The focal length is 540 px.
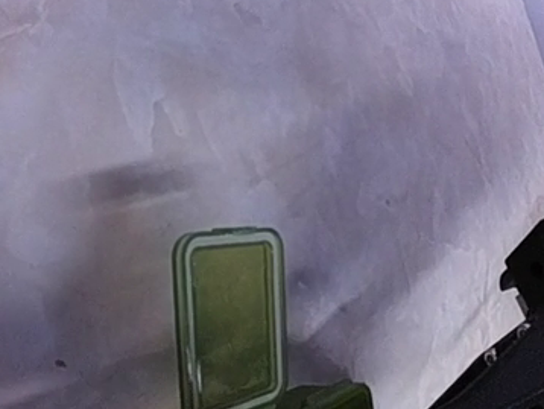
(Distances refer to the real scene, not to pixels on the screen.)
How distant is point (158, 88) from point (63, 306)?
0.198 feet

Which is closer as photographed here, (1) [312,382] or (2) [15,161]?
(2) [15,161]

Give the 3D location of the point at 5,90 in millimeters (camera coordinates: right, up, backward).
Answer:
(-56, 24, -102)

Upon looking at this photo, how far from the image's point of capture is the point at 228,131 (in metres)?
0.151

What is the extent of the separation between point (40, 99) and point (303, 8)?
0.377 feet

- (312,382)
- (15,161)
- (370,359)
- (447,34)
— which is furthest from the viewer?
(447,34)

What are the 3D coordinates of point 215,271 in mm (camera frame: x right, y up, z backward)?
(-11, -13, -105)

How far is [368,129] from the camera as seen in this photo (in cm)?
20.8

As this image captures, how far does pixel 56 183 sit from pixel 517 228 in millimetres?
312

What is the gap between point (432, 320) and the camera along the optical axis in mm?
221

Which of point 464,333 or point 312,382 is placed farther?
point 464,333

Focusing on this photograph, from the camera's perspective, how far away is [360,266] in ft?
0.614

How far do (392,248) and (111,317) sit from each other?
0.124m

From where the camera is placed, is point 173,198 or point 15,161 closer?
point 15,161

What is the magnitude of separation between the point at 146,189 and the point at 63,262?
0.029 m

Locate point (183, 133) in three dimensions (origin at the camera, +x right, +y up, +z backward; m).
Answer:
(-0.023, 0.018, -0.138)

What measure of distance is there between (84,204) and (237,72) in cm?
6.7

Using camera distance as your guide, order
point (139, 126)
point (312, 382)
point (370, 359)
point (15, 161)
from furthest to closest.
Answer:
point (370, 359)
point (312, 382)
point (139, 126)
point (15, 161)

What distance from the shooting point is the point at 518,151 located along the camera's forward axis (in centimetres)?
37.2

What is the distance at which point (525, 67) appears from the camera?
17.75 inches

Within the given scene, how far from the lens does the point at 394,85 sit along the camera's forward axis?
0.232m

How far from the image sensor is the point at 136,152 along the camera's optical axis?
0.126m

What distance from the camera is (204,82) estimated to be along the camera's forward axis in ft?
0.482
